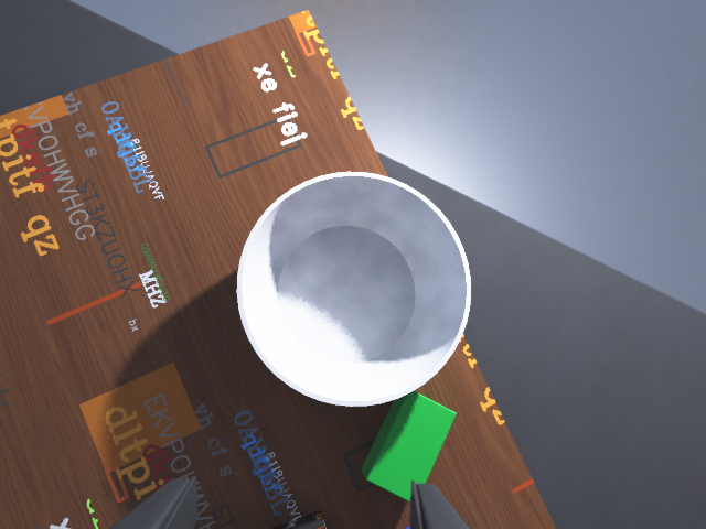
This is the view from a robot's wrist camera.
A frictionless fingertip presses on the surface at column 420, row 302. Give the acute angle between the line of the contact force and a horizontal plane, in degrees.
29
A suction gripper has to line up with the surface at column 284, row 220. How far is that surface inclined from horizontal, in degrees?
72
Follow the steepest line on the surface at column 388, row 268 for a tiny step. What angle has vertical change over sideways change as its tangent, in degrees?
0
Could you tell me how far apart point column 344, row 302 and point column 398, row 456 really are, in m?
0.112
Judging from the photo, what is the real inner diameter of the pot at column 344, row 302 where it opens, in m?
0.141
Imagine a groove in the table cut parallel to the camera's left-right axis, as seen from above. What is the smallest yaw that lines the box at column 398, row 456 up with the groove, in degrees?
63
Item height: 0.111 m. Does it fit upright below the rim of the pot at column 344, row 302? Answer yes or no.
No.
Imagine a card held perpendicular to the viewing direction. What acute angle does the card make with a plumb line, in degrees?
79
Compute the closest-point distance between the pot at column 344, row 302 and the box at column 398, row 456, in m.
0.011
